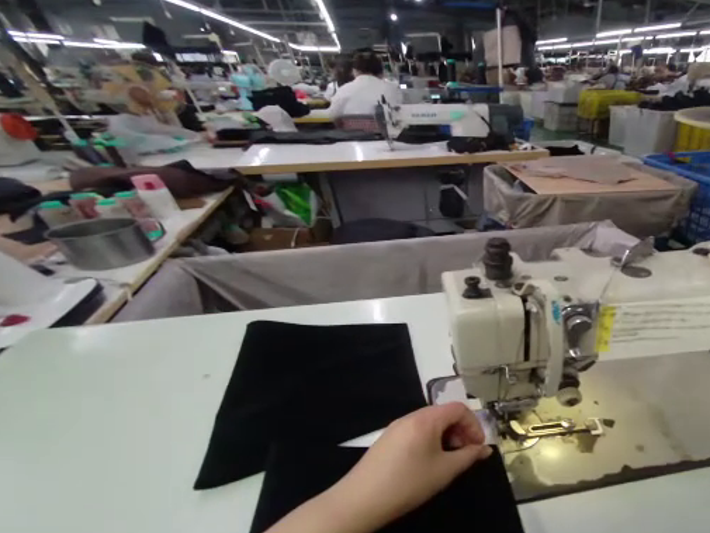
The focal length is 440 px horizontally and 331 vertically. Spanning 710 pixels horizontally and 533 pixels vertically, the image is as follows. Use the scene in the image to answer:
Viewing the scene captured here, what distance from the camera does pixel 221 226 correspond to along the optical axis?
1814 mm

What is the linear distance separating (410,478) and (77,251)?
1.019m

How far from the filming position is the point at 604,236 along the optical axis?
3.133 ft

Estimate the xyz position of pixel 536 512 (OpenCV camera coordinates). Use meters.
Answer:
(0.130, 0.252, 0.296)

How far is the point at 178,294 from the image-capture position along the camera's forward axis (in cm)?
106.8

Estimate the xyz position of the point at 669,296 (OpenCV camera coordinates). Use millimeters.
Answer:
(194, 23, 232)

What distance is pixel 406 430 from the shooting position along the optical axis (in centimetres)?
33.5

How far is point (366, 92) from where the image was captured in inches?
109.20

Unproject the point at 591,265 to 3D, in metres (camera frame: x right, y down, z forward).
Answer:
(0.161, -0.003, 0.278)

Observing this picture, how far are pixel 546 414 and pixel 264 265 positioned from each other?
2.723ft

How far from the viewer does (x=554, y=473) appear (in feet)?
1.055

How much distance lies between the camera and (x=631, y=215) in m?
1.225

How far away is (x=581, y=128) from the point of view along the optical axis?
5741 mm

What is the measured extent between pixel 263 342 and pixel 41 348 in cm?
34.7

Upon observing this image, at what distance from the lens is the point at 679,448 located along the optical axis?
1.011 ft
